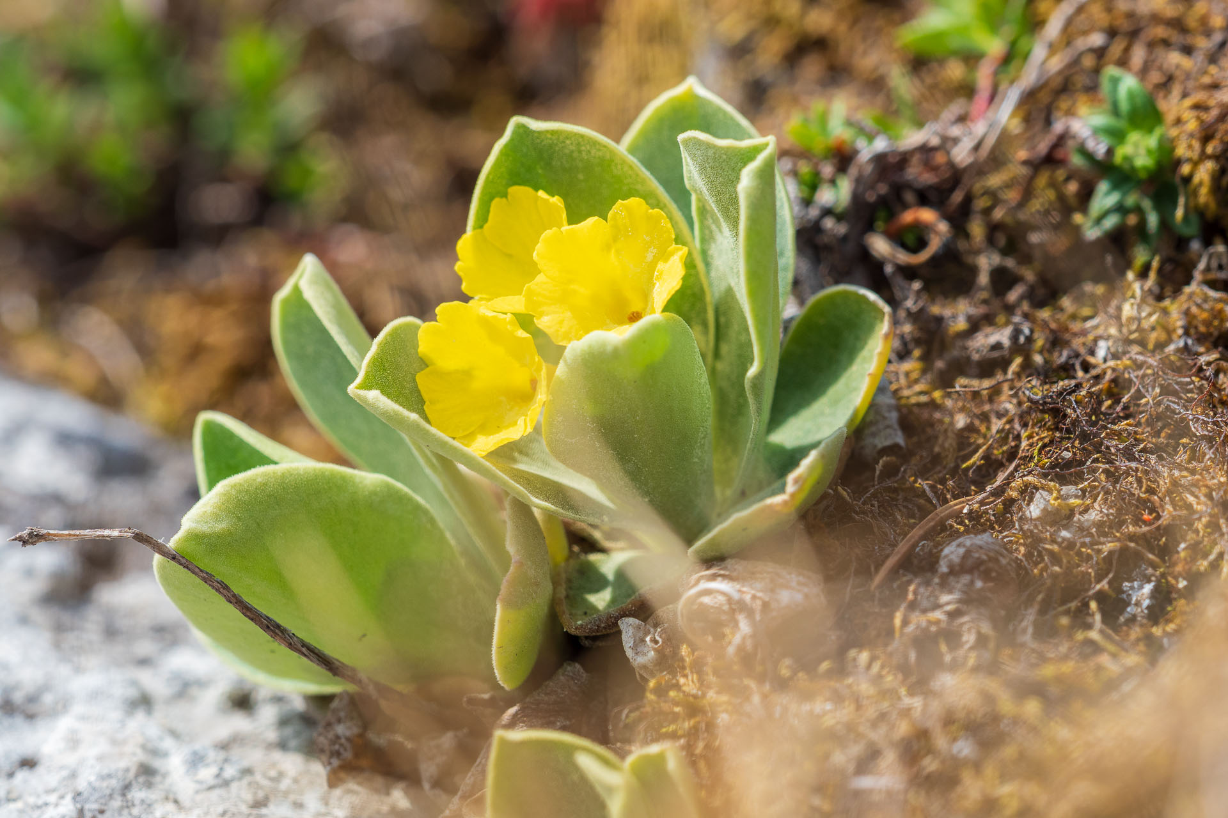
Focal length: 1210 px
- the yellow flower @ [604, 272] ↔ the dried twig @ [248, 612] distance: 5 cm
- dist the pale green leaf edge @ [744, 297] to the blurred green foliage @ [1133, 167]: 7 cm
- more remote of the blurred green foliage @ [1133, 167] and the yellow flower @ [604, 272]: The blurred green foliage
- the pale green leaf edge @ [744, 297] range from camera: 12 cm
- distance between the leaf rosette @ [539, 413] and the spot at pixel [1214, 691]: 7 cm
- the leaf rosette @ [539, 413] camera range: 13 cm
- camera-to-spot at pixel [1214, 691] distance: 10 cm
